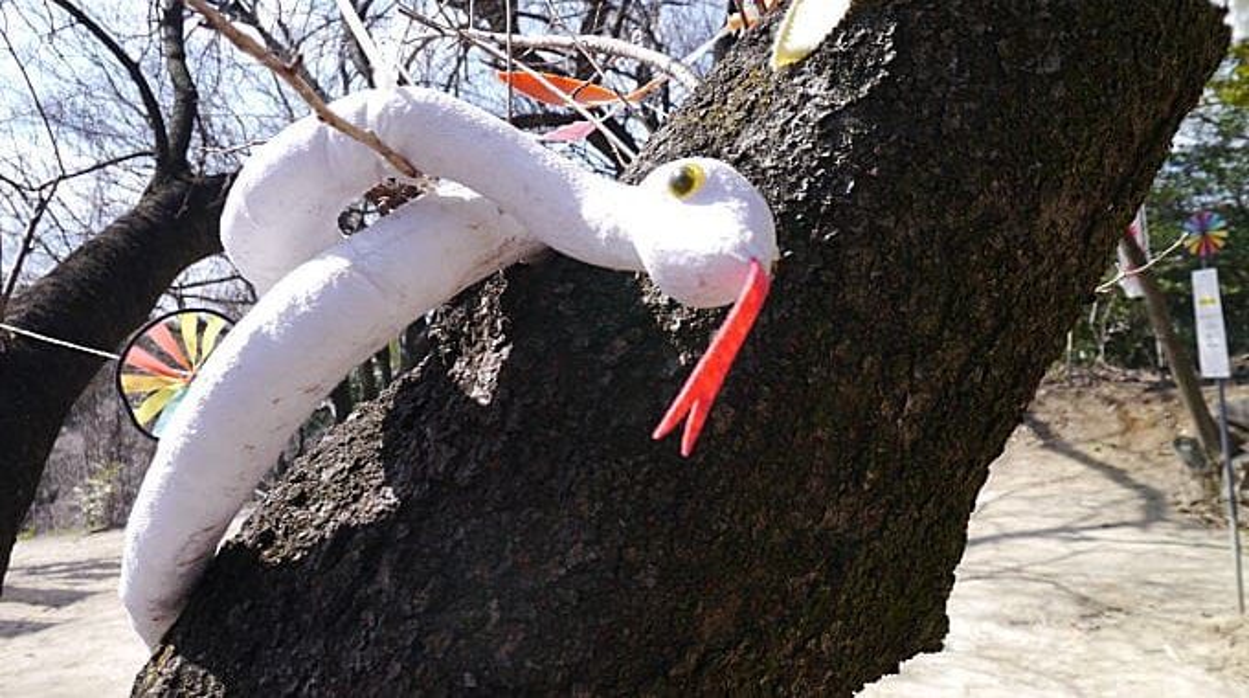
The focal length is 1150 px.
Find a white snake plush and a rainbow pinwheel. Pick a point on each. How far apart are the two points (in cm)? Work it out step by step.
White snake plush: at (408, 281), depth ~ 109.6 cm
Rainbow pinwheel: at (166, 364), depth ~ 159.8 cm
Difference in the image plane ~ 44.1 cm
Depth difference = 159.8 - 109.6 = 50.2 cm
Distance = sqrt(difference in the image plane**2 + depth difference**2) = sqrt(44.1**2 + 50.2**2) = 66.8 cm
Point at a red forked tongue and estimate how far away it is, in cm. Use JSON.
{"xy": [715, 362], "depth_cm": 84.2}
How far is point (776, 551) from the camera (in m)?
1.119
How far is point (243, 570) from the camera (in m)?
1.193
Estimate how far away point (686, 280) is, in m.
0.946
